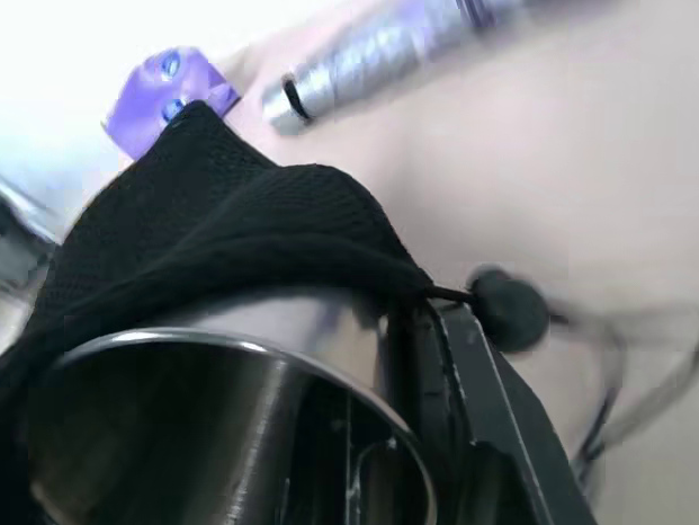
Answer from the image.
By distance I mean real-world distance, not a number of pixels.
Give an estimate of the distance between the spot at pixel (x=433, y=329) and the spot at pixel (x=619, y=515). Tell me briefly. Around 77 millimeters.
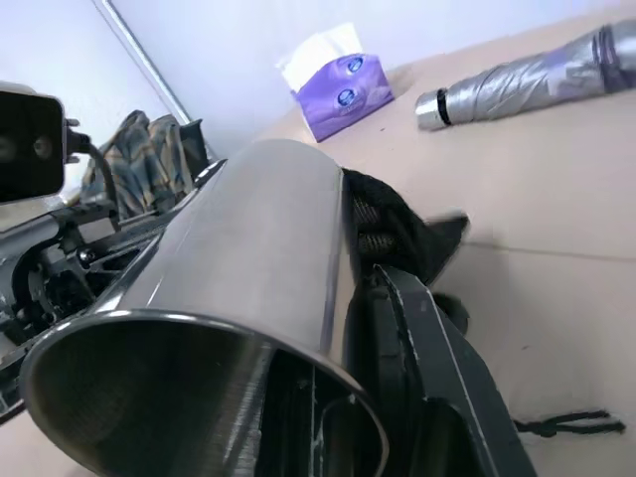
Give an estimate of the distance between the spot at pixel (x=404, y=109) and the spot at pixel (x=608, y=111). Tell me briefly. Around 204 millimeters.
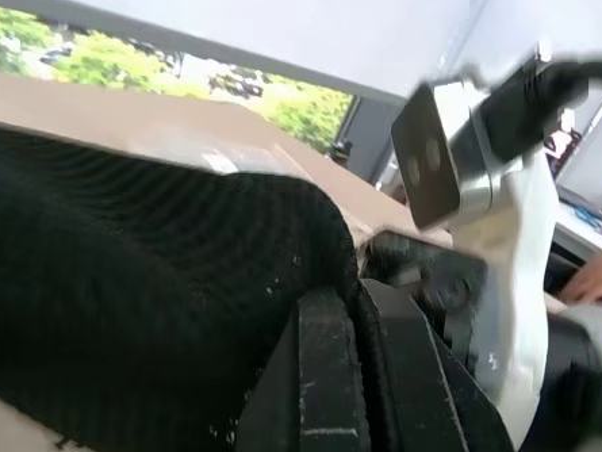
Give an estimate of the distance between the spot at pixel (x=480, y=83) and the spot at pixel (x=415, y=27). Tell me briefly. Around 1137 millimeters.
